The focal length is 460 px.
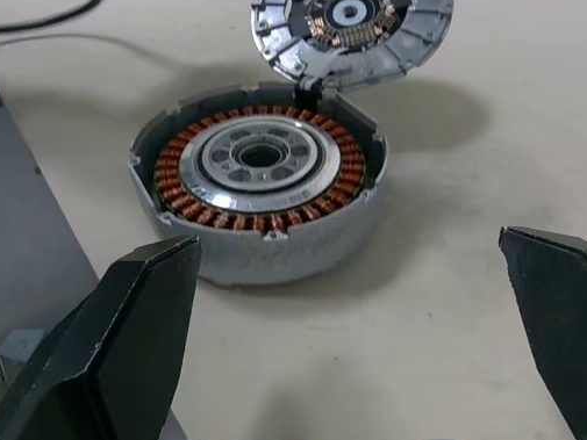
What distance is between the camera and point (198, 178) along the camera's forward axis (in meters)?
0.158

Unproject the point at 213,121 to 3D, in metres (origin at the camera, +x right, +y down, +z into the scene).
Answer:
(-0.033, -0.041, 0.187)

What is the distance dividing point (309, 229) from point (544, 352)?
0.069 meters

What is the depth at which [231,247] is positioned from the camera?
136 millimetres

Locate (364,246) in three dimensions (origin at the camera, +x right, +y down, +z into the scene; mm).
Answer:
(26, 10, 166)

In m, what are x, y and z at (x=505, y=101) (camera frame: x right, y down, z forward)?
(0.107, -0.060, 0.225)

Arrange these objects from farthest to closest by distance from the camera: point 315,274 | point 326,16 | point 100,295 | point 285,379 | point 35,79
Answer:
1. point 35,79
2. point 326,16
3. point 315,274
4. point 285,379
5. point 100,295

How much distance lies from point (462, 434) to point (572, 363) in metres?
0.052

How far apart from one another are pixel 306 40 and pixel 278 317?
0.131 meters

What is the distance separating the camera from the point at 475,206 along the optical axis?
0.580 feet

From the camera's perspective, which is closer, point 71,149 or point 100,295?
point 100,295

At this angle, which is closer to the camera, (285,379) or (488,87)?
(285,379)

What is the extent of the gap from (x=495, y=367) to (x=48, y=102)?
0.245 meters

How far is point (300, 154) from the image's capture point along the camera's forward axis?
0.165 m

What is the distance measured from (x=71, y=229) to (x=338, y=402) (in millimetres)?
120

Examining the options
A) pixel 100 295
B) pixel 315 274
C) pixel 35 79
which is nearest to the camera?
pixel 100 295

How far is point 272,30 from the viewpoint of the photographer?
0.689 ft

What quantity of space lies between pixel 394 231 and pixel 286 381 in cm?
6.9

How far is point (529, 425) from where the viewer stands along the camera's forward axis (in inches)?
4.70

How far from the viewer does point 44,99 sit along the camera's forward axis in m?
0.245

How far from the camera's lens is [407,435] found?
0.119m

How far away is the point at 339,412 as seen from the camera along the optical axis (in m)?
0.124
